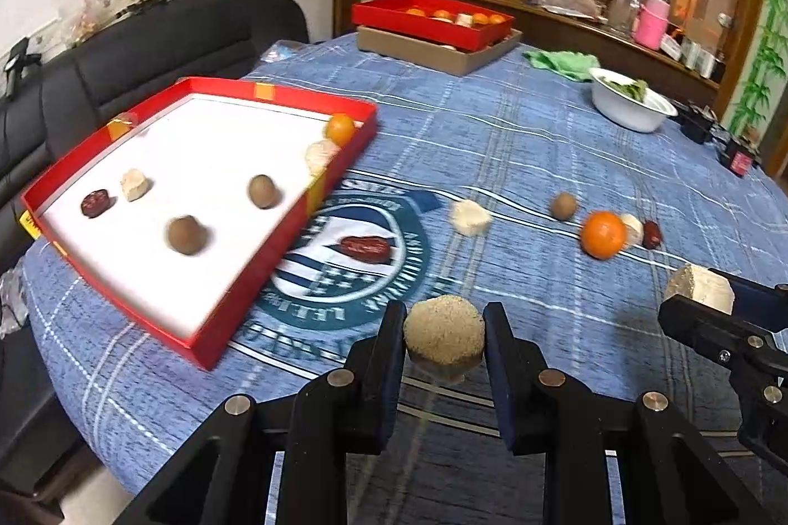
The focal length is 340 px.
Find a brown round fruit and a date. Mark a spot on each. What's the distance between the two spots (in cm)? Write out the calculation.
Brown round fruit: at (563, 208), depth ≈ 24.9 cm
Date: at (374, 251), depth ≈ 19.9 cm
Offset in the image plane ≈ 13.5 cm
Depth offset = 24.9 - 19.9 = 5.0 cm
Straight-line distance = √(offset in the image plane² + depth offset²) = √(13.5² + 5.0²) = 14.4 cm
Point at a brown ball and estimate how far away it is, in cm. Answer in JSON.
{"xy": [185, 235], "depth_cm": 17.0}
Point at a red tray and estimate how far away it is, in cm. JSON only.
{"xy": [384, 14], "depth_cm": 48.4}
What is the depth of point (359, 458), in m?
0.12
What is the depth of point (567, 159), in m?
0.33
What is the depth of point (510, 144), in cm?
33.6
